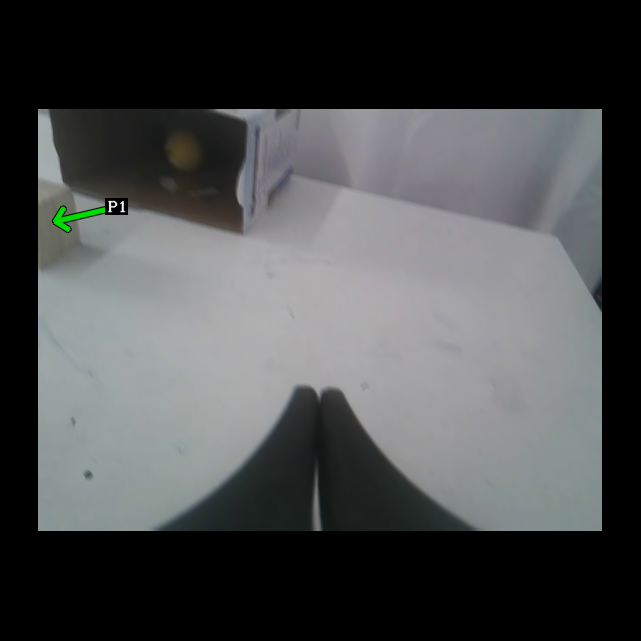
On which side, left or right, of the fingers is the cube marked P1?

left

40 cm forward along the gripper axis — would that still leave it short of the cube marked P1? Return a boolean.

false

